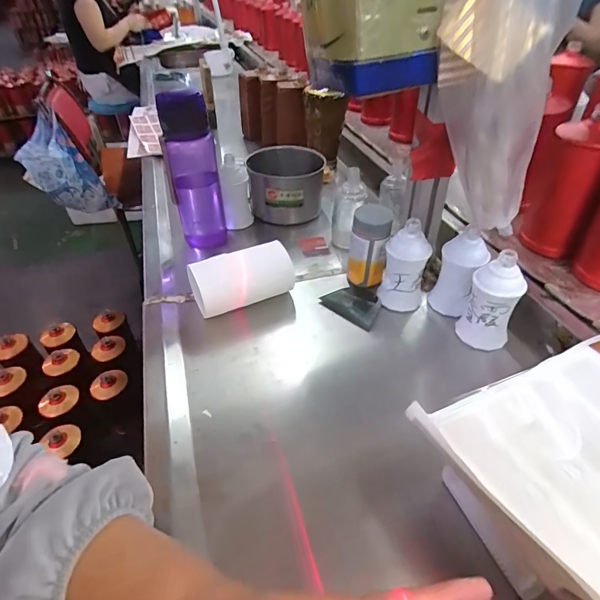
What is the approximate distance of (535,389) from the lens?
0.357 m

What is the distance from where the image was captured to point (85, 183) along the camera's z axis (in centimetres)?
124.6

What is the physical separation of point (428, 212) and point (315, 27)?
26.6 cm

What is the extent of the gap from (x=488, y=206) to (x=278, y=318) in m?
0.284

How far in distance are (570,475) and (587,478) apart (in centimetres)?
1.2

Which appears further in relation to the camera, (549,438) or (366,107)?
(366,107)

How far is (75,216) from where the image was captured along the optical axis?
6.859ft

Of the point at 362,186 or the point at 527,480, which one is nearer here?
the point at 527,480

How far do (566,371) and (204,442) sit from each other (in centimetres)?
42.9

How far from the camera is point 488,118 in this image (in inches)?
14.77

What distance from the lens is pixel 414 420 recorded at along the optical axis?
29.4 centimetres

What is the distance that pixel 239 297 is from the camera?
529 millimetres

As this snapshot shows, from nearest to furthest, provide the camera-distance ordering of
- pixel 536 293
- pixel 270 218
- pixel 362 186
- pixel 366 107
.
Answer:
pixel 536 293 < pixel 362 186 < pixel 270 218 < pixel 366 107

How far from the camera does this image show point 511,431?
0.333 meters

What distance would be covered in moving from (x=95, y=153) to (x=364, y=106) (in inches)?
45.70

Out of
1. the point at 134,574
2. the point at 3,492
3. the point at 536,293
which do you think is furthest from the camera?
the point at 536,293

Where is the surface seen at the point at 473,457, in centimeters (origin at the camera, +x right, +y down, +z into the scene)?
(13.7, 12.3, 31.9)

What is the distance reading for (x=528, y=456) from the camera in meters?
0.321

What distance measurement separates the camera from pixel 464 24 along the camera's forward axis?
1.175ft

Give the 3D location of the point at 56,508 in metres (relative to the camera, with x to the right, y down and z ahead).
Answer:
(-0.150, 0.129, 0.250)

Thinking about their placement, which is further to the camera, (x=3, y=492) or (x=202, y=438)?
(x=202, y=438)

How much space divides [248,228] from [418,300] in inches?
12.96

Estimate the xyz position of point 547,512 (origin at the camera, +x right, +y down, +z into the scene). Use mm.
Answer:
(182, 156, 297)
